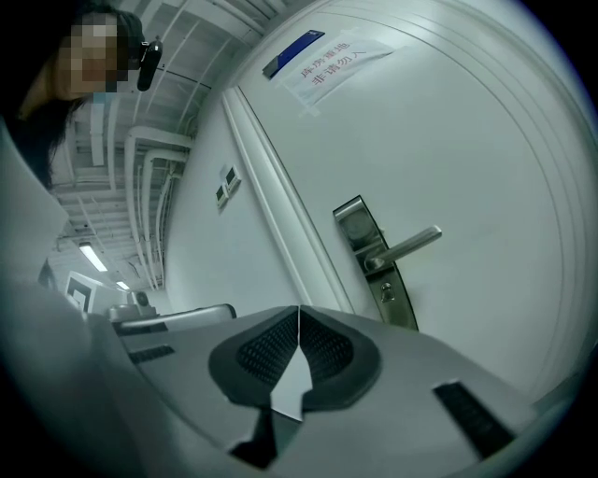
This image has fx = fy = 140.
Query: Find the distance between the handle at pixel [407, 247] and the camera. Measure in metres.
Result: 0.184 metres
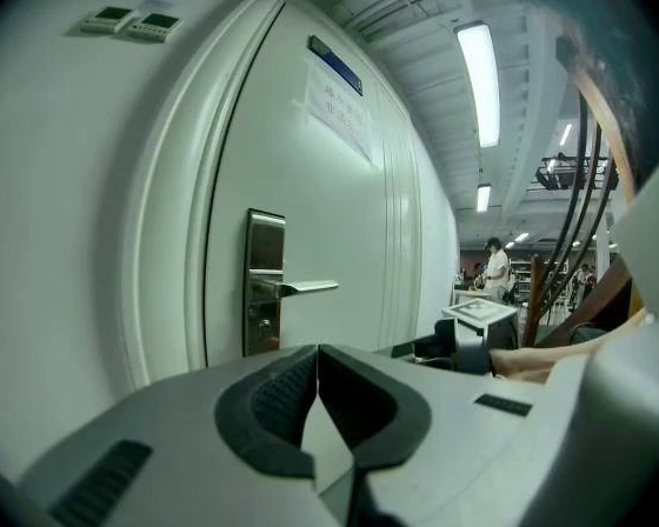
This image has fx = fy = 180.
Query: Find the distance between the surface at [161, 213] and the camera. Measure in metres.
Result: 0.161 metres
